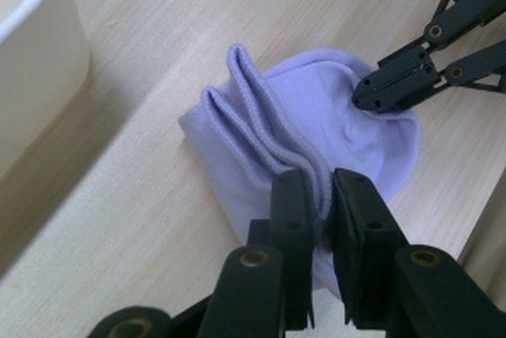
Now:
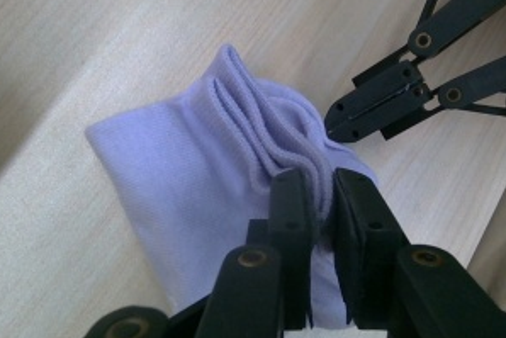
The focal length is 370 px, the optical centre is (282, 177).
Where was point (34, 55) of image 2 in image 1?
[136, 59]
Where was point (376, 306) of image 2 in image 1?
on the gripper
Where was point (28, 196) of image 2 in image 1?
[125, 163]
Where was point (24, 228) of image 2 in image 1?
[122, 187]
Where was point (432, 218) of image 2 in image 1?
[435, 203]
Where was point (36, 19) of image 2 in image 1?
[138, 34]
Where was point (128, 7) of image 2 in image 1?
[203, 26]
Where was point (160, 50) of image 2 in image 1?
[225, 59]
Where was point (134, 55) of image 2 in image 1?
[206, 62]
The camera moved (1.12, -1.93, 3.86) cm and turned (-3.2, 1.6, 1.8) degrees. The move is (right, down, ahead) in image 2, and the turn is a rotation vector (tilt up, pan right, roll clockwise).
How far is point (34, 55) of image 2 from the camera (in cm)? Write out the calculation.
Same point in image 1: (136, 59)
Lens distortion: small
With the camera's turn undone = (136, 59) rotated by (3.2, -1.6, -1.8) degrees = (117, 39)
Disparity in x = 117 - 34 = 83 px
Pixels from centre = 117 - 282 = -165 px
Depth = (focal length * move right - pixels from centre * move ahead) / disparity = (370 * 1.12 - (-165) * 3.86) / 83 = (414.4 - (-636.9)) / 83 = 1051.3 / 83 = 12.7 cm
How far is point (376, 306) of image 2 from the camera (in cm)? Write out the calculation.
Same point in image 1: it moves with the camera, so can't triangulate
Depth: about 7.8 cm
